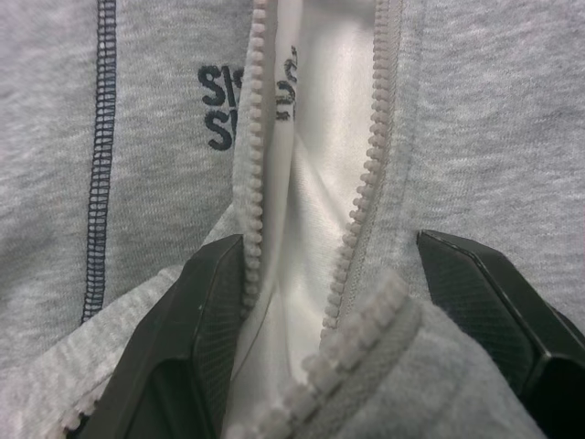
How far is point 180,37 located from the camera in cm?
10.1

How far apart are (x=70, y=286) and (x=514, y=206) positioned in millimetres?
125

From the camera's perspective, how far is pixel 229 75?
0.10 metres

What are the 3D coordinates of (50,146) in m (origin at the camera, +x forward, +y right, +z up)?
(0.098, -0.066, 0.020)

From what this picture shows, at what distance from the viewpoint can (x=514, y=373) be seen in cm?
6.2

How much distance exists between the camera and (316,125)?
107 mm

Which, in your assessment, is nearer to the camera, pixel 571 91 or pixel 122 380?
pixel 122 380

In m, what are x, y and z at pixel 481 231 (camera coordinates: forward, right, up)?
(0.101, 0.053, -0.003)

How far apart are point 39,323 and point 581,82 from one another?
16.4 centimetres

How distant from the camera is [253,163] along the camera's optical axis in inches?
3.81

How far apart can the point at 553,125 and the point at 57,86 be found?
14.0 centimetres

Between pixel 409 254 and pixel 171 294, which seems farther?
pixel 409 254

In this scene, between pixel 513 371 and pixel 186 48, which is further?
pixel 186 48

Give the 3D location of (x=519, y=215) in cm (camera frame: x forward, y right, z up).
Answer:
(10.0, 6.4, 0.2)

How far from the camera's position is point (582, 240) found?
0.10m

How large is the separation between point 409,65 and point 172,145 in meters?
0.07

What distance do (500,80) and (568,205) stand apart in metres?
0.04

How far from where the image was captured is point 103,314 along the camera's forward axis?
9.1cm

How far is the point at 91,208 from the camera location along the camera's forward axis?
0.10 meters

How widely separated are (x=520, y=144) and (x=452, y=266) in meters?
0.05

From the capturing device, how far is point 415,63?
0.347 ft
